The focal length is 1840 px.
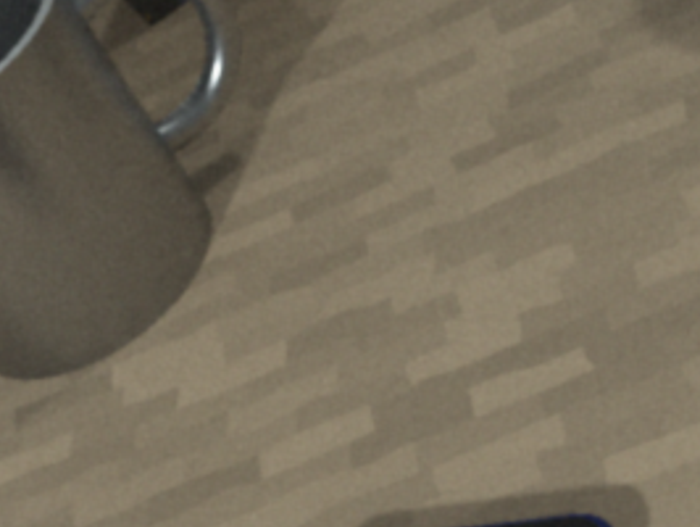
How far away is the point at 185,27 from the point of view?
589mm

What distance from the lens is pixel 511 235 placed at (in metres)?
0.444

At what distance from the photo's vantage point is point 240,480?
425 mm

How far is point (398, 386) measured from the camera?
0.424 m

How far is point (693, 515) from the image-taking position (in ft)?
1.181

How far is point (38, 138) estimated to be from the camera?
0.445 meters
